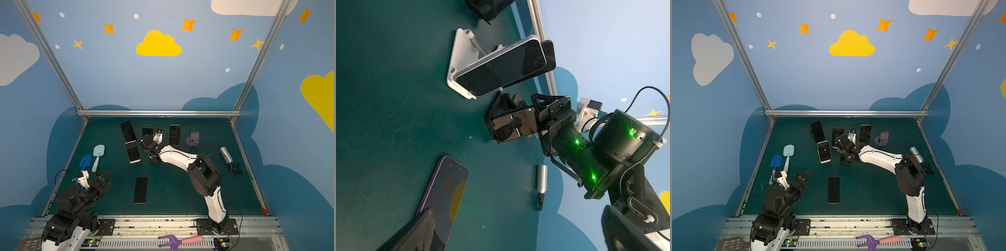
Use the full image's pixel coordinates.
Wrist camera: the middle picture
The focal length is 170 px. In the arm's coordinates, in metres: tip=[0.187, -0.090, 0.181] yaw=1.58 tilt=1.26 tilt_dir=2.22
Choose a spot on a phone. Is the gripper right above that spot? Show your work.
Phone: at (510, 128)
Going straight down, the gripper lands at: (346, 188)
Error right in the picture ≈ 0.252 m
Error up in the picture ≈ 0.068 m
Picture right, in the arm's axes = (cos(yaw), sin(yaw)) = (cos(1.58), sin(1.58)) = (-0.009, 1.000)
Picture up, in the arm's axes = (-sin(yaw), cos(yaw)) = (-1.000, -0.009)
Move = error right · picture right + error up · picture up = 0.252 · (-0.009, 1.000) + 0.068 · (-1.000, -0.009) = (-0.070, 0.251) m
Target = tip + move = (0.187, -0.090) + (-0.070, 0.251) = (0.117, 0.161) m
Distance to move = √((-0.070)² + 0.251²) = 0.261 m
Lined up (within 0.02 m)? 0.261 ≥ 0.02, so no
